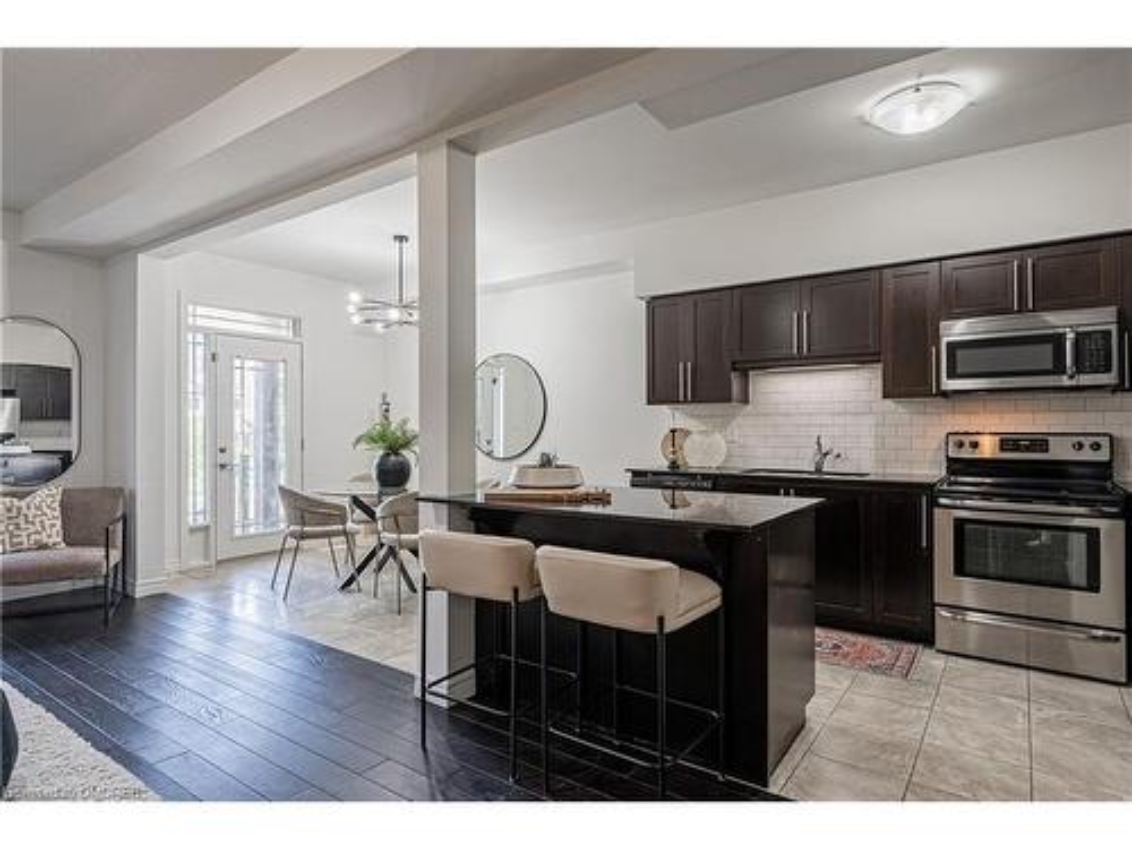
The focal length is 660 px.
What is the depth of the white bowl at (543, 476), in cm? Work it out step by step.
Endpoints: (512, 476), (583, 476)
True span: about 32.6 cm
Apparent span = 583 - 512 = 71 px
Depth = focal length * true span / apparent span = 660 * 32.6 / 71 = 303.0 cm
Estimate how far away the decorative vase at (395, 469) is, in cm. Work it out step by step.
Endpoints: (392, 451), (392, 491)
True span: about 29.8 cm
Apparent span = 491 - 451 = 40 px
Depth = focal length * true span / apparent span = 660 * 29.8 / 40 = 491.7 cm
